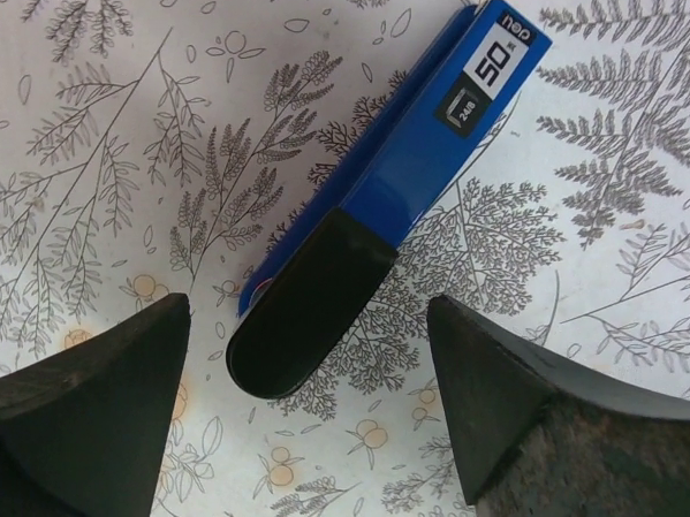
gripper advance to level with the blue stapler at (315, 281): 0.5 centimetres
